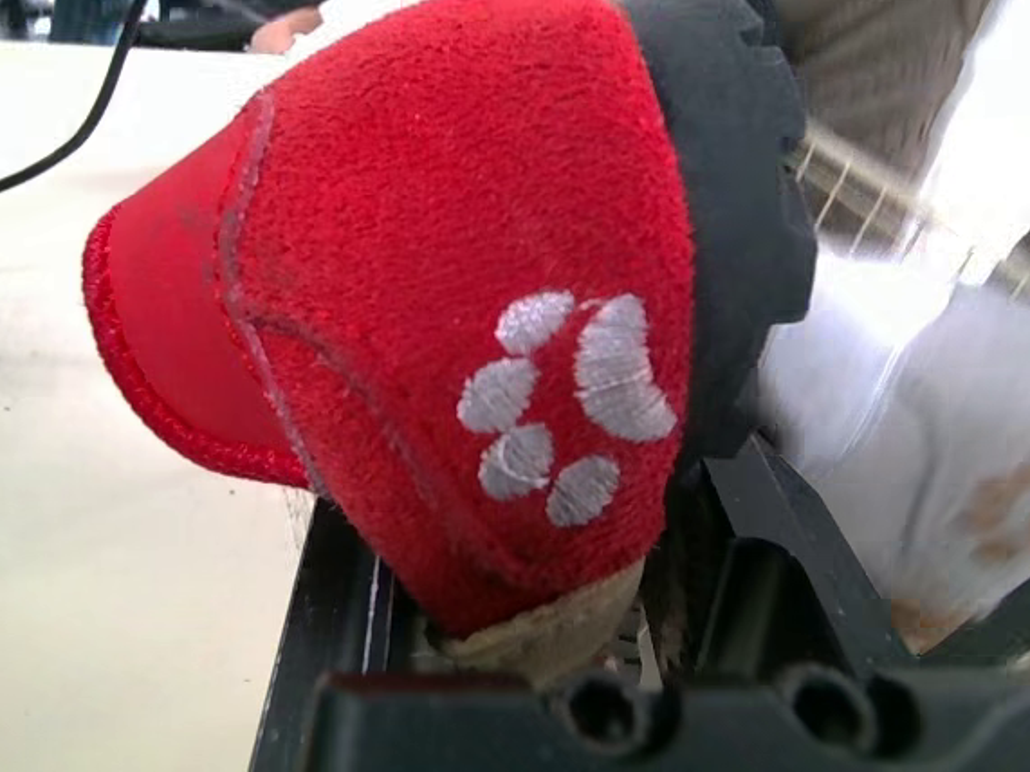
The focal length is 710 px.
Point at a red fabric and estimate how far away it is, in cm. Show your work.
Pixel: (300, 294)
Edge pixels: (310, 60), (542, 603)
Apparent size = √((542 - 310)² + (603 - 60)²) = 590 px
Physical size ≈ 4.9 cm
Distance = focal length · physical size / apparent size = 710 · 4.9 / 590 = 5.9 cm
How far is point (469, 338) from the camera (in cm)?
5.2
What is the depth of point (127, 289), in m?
0.064
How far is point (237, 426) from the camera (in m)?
0.060
